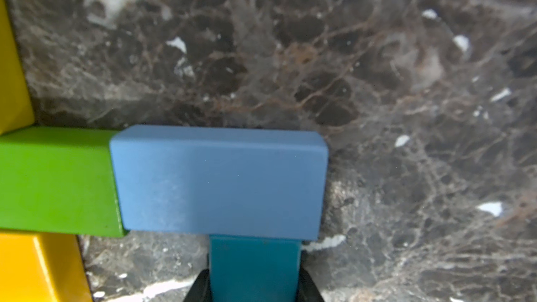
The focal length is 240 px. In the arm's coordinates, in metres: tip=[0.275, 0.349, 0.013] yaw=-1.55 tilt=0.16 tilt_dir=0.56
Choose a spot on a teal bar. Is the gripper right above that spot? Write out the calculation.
Teal bar: pixel (254, 291)
Going straight down, the gripper lands at: (252, 275)
Error right in the image ~ 0.001 m
Error up in the image ~ 0.008 m (as if seen from straight overhead; perspective puts the point's pixel below the landing spot)
Image right, in the arm's axes = (cos(yaw), sin(yaw)) = (cos(-1.55), sin(-1.55)) = (0.021, -1.000)
Image up, in the arm's axes = (-sin(yaw), cos(yaw)) = (1.000, 0.021)
Move = error right * image right + error up * image up = 0.001 * (0.021, -1.000) + 0.008 * (1.000, 0.021) = (0.008, -0.001) m
Target = tip + move = (0.275, 0.349) + (0.008, -0.001) = (0.283, 0.348) m
Length of the move = sqrt(0.008**2 + (-0.001)**2) = 0.008 m
Lined up (within 0.02 m)? 0.008 < 0.02, so yes
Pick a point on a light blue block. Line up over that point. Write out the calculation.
Light blue block: pixel (219, 183)
Going straight down, the gripper lands at: (252, 275)
Error right in the image ~ -0.009 m
Error up in the image ~ 0.045 m
Image right, in the arm's axes = (cos(yaw), sin(yaw)) = (cos(-1.55), sin(-1.55)) = (0.021, -1.000)
Image up, in the arm's axes = (-sin(yaw), cos(yaw)) = (1.000, 0.021)
Move = error right * image right + error up * image up = -0.009 * (0.021, -1.000) + 0.045 * (1.000, 0.021) = (0.045, 0.010) m
Target = tip + move = (0.275, 0.349) + (0.045, 0.010) = (0.320, 0.359) m
Length of the move = sqrt(0.045**2 + 0.010**2) = 0.046 m
Lined up before moving (within 0.02 m)? 0.046 >= 0.02, so no
